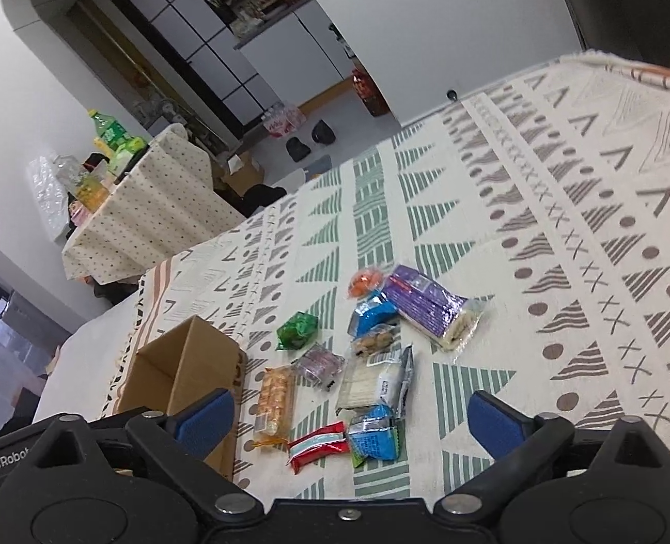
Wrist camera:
Query: When you look at this photo, can you tell me which of the two, the open cardboard box at x=194, y=368 or the red bar at x=317, y=450, is positioned farther away from the camera that took it?
Result: the open cardboard box
Query: Let me know the depth of the green packet at x=297, y=330. (Unit: centimeters) A rough figure will do. Spell it out.
Result: forty-three centimetres
Query: How far is the orange cracker pack at x=275, y=406 from me, looking through this camera in centimeters? A rough figure will do. Spell it out.
Result: thirty-eight centimetres
Query: Give me the range from the camera to the long purple pack at x=429, y=306. (Unit: centimeters) A rough figure will do. Spell it out.
Result: thirty-five centimetres
Query: Check which of the spot at x=37, y=167 and the spot at x=646, y=125 is farther from the camera.
Result: the spot at x=37, y=167
Query: Need depth of the spot at x=337, y=436 from the camera. (Unit: centimeters) A rough figure will do. Spell it out.
Result: thirty-three centimetres
Query: From where the camera sits, does the spot at x=196, y=65 lie nearer than the white pack at x=375, y=381?
Result: nope
Query: Let me know the depth of the spot at x=313, y=12. (Unit: centimeters) A rough figure will do. Spell it out.
Result: two hundred nineteen centimetres
